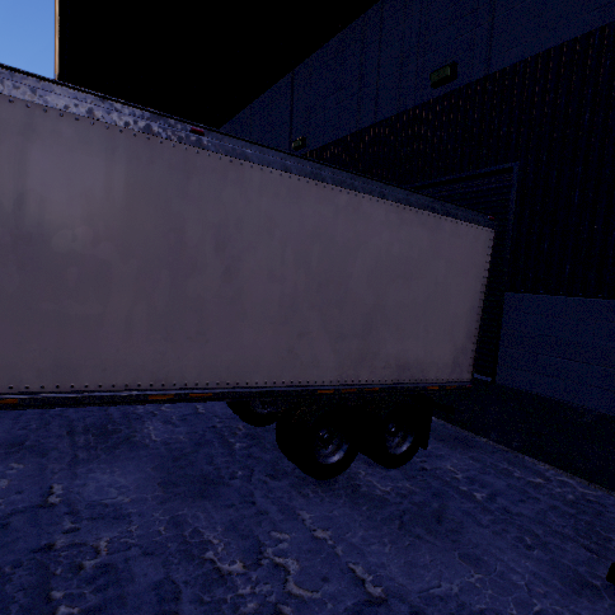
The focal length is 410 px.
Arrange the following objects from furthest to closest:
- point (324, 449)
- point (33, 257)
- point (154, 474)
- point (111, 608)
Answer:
point (324, 449), point (154, 474), point (33, 257), point (111, 608)

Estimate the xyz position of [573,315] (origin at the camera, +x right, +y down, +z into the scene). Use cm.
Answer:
(369, 13, 590)

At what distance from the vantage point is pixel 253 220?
4.50 meters

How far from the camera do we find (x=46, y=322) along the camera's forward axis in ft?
11.5

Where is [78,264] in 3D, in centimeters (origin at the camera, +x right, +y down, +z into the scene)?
(-210, -38, 362)

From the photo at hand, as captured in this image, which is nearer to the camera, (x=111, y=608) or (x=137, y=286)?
(x=111, y=608)

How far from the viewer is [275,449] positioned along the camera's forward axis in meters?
6.36

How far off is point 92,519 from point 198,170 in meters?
3.78

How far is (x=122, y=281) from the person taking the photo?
3.83 metres

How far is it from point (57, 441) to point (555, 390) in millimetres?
7345

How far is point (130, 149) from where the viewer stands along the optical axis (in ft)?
12.4

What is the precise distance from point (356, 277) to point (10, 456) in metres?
5.17

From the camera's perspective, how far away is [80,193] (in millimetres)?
3581

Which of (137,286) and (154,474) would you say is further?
(154,474)

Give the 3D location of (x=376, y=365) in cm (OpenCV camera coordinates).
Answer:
(95, 82, 571)

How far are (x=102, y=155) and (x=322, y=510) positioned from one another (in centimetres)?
445

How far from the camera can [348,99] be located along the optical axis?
10.0 metres

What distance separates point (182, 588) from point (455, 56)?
8.79 meters

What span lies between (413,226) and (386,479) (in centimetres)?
358

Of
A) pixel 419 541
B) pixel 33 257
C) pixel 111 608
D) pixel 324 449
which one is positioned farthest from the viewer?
pixel 324 449

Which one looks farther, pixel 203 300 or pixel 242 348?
pixel 242 348

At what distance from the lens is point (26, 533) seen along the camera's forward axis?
12.2 ft

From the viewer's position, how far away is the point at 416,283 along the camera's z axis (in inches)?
234
